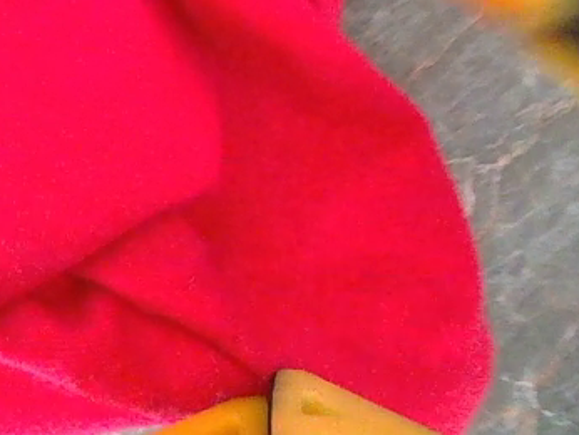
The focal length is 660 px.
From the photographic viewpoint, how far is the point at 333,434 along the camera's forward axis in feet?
0.252

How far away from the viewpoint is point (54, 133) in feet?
0.356

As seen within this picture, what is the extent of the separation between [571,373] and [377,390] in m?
0.117

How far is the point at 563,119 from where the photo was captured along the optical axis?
0.651ft

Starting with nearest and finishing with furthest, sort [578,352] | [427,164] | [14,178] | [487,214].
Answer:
[14,178] → [427,164] → [487,214] → [578,352]

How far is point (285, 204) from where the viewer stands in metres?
0.124

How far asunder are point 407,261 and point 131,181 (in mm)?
54

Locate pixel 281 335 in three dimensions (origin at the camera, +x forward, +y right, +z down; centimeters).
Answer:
(11.9, -0.1, 2.1)

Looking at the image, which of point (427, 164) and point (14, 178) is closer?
point (14, 178)

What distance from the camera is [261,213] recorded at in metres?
0.123

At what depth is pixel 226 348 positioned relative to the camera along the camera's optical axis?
0.373 feet

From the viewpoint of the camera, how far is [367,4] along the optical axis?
170mm

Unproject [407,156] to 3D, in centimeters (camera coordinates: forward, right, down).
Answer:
(12.7, 2.3, -1.2)

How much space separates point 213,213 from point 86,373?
35 millimetres

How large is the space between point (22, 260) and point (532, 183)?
0.149 metres

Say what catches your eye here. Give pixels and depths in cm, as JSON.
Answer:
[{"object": "inside-out t-shirt", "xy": [67, 99], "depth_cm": 10.9}]

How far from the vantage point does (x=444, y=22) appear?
0.587 ft

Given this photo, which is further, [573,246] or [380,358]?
[573,246]
